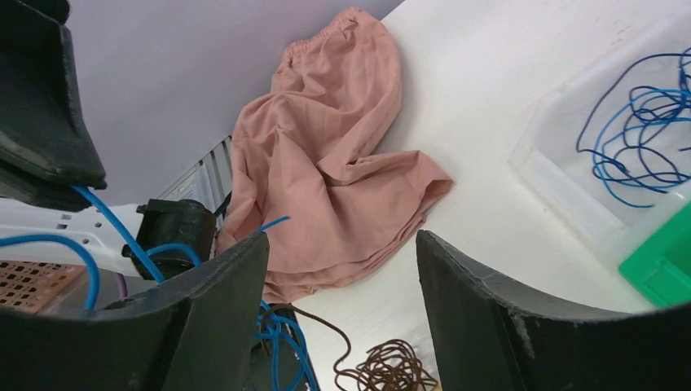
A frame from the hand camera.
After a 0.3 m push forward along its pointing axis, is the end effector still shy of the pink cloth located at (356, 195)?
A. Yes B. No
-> B.
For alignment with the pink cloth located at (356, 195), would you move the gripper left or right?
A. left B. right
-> B.
